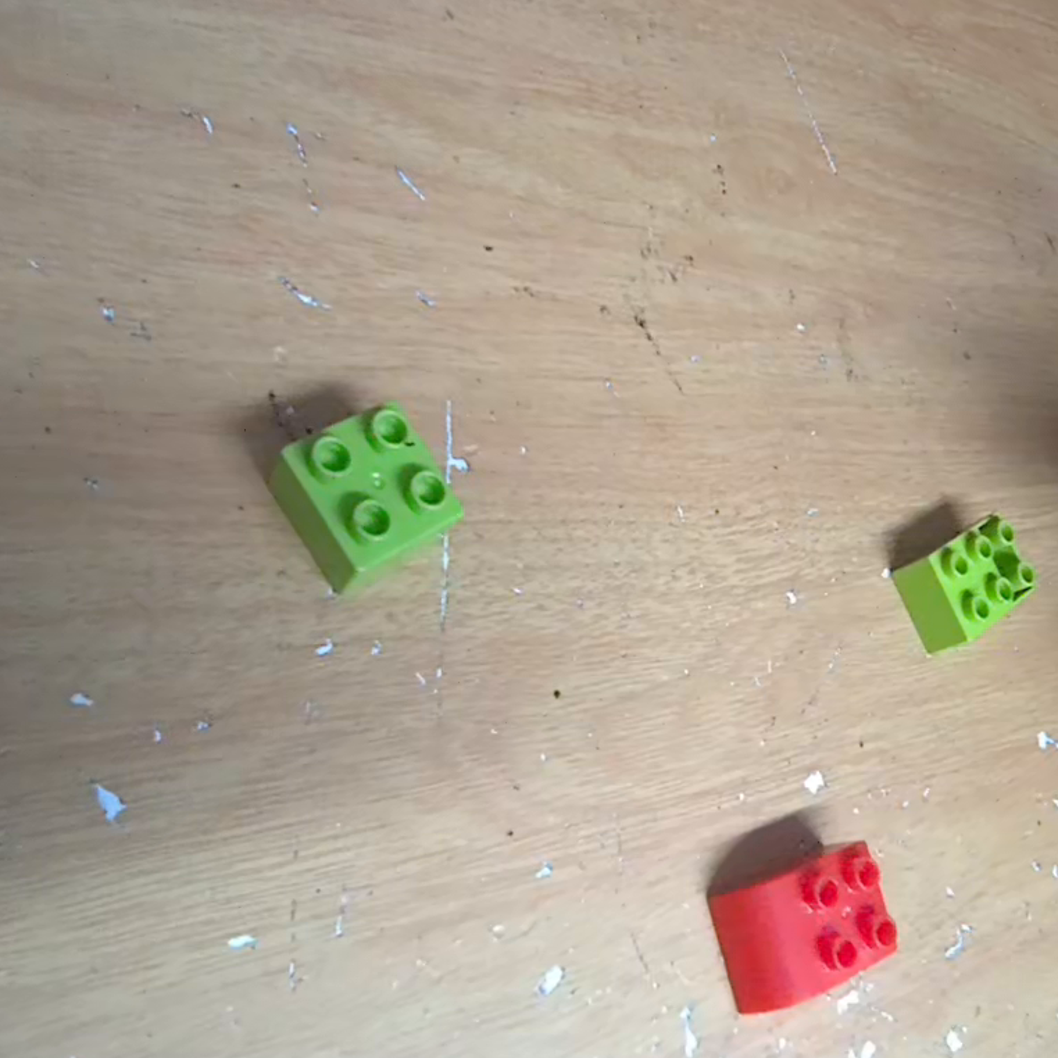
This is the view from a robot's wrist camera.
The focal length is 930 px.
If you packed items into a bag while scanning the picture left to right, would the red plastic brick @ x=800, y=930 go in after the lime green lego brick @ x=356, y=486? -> yes
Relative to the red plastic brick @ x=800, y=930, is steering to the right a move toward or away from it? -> toward
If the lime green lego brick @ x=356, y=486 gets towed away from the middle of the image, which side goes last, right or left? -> right
